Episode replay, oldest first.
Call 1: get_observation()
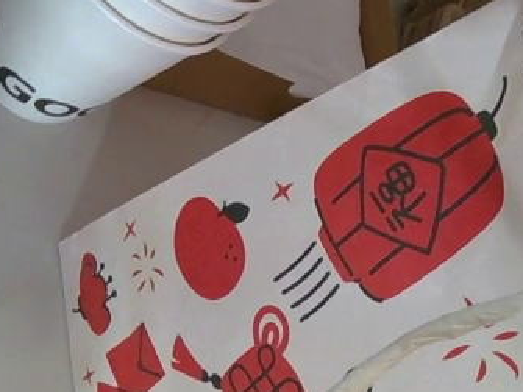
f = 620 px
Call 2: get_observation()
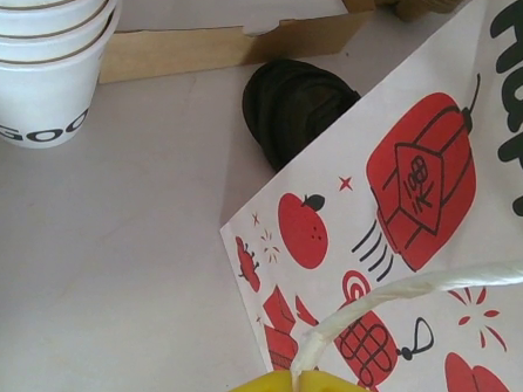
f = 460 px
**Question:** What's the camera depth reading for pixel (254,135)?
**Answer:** around 351 millimetres

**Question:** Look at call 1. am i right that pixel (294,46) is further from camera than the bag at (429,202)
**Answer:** yep

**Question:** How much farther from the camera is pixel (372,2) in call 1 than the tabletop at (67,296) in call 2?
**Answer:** 225 millimetres

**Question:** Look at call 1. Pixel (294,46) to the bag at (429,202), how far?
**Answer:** around 291 millimetres

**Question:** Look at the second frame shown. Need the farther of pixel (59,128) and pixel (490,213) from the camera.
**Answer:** pixel (59,128)

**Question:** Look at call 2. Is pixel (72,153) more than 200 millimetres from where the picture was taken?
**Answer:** yep

